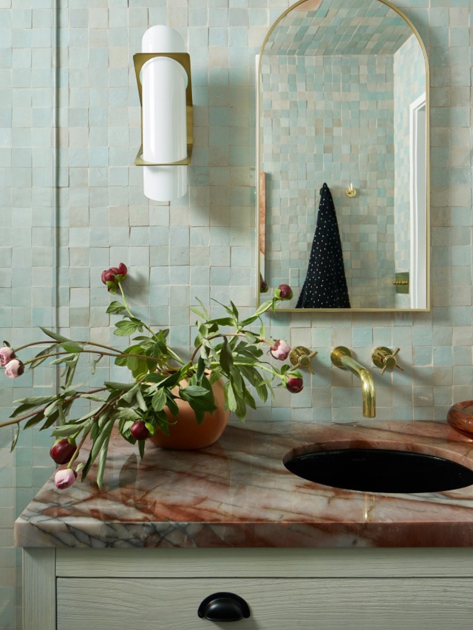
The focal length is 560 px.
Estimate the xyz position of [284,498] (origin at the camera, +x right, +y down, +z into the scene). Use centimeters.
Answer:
(7, 28, 87)

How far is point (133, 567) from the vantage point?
81cm

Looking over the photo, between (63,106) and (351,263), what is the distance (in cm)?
78

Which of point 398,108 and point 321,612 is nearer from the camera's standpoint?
point 321,612

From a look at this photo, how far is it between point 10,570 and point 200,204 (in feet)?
3.01

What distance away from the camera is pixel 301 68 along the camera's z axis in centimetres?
134

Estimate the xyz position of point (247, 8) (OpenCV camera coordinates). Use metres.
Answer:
(0.03, -0.73, 1.34)

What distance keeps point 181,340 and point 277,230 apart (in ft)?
1.14

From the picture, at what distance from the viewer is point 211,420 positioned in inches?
43.2

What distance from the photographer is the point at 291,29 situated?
4.36ft

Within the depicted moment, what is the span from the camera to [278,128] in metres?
1.34

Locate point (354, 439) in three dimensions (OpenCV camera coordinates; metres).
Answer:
(0.25, 0.26, 1.20)

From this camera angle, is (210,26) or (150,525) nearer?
(150,525)

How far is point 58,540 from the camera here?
0.79 m

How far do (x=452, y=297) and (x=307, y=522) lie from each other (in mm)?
802

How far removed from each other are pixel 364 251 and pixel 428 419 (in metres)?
0.44

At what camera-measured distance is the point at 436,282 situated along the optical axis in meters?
1.37

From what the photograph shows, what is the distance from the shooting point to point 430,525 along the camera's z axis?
79cm

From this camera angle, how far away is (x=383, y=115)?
52.9 inches

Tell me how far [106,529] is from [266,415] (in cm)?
63

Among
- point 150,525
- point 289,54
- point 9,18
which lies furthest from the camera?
point 289,54

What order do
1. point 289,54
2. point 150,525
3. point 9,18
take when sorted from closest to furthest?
1. point 150,525
2. point 9,18
3. point 289,54

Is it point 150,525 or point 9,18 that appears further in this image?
point 9,18
